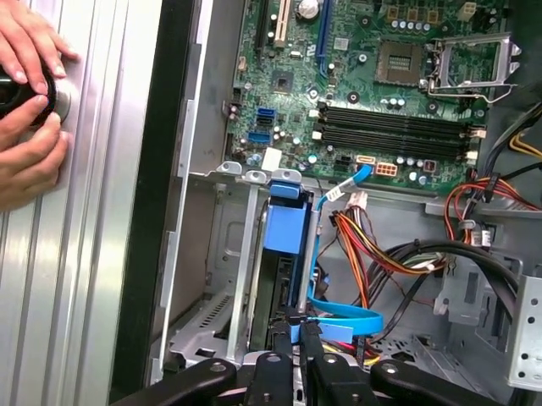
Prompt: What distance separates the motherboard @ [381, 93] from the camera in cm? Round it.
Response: ~33 centimetres

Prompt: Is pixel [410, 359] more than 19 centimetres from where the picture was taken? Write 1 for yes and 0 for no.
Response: 1

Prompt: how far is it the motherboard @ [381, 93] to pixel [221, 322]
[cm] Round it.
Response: ~26 centimetres

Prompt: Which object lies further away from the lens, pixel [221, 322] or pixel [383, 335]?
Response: pixel [383, 335]

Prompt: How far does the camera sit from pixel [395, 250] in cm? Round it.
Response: ~30 centimetres

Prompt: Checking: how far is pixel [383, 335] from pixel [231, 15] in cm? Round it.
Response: ~34 centimetres

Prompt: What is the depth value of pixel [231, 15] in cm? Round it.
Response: ~32 centimetres

